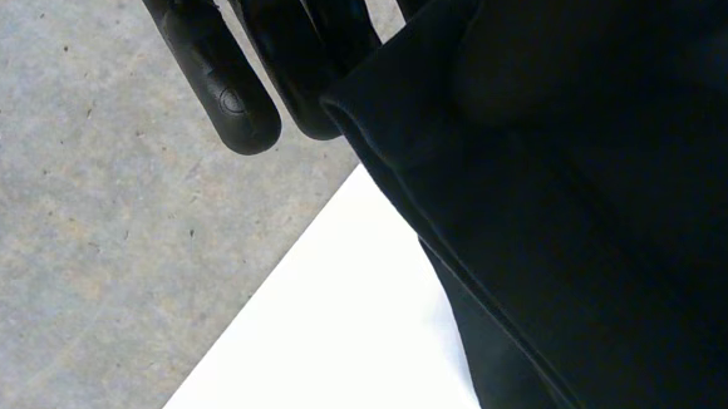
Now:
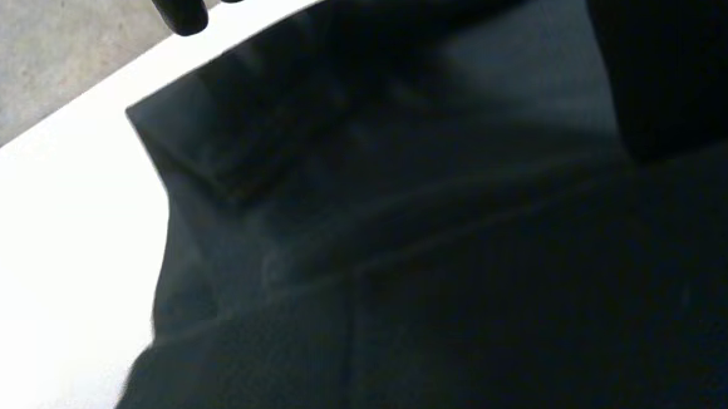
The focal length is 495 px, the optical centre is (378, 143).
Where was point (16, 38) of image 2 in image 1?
[247, 191]
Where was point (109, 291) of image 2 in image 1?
[464, 408]
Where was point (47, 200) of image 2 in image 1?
[331, 331]
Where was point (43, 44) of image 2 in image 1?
[267, 191]
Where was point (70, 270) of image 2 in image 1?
[401, 395]
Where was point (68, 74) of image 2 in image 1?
[292, 213]
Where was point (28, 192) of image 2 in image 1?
[305, 330]
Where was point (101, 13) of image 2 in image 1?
[307, 148]
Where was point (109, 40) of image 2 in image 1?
[319, 171]
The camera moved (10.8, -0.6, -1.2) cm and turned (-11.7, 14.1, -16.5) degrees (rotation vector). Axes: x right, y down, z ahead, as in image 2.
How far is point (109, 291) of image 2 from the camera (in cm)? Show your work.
In image 1: (464, 408)
Lens distortion: small
Without the rotation = (464, 408) rotated by (11.7, -14.1, 16.5) degrees = (282, 286)
Disparity in x = 282 − 109 = 173 px
Pixels from centre = 282 − 378 = -96 px
Depth = (focal length × move right − pixels from centre × move ahead) ÷ disparity = (495 × 10.8 − (-96) × (-1.2)) ÷ 173 = (5346 − 115.2) ÷ 173 = 5230.8 ÷ 173 = 30.2 cm
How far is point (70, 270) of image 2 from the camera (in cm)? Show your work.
In image 1: (401, 395)
Lens distortion: small
Without the rotation = (401, 395) rotated by (11.7, -14.1, 16.5) degrees = (226, 265)
Disparity in x = 226 − 70 = 156 px
Pixels from centre = 226 − 378 = -152 px
Depth = (focal length × move right − pixels from centre × move ahead) ÷ disparity = (495 × 10.8 − (-152) × (-1.2)) ÷ 156 = (5346 − 182.4) ÷ 156 = 5163.6 ÷ 156 = 33.1 cm
